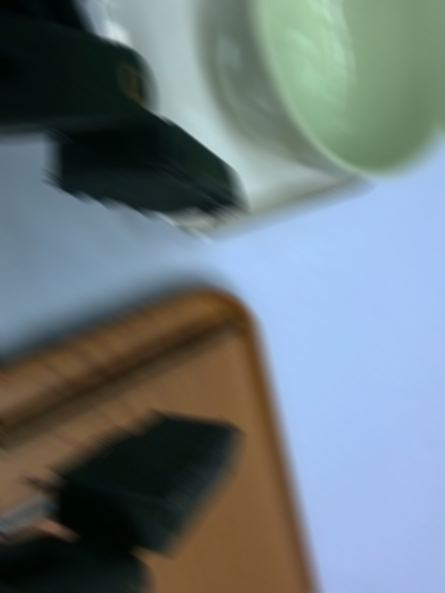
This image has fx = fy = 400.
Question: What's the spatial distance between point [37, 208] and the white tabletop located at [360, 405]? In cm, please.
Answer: 24.1

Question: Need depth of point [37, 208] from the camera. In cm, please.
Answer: 15.6

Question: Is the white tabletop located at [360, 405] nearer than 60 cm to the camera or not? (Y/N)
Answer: Y

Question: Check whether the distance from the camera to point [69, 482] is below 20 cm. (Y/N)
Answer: Y

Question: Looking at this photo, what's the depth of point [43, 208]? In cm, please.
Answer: 15.7

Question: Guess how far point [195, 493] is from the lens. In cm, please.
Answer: 8.2

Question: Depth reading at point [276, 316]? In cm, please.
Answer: 23.2

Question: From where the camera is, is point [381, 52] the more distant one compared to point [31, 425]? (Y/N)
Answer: Y

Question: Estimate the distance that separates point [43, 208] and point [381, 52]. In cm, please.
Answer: 17.9

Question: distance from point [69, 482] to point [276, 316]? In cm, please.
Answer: 16.7

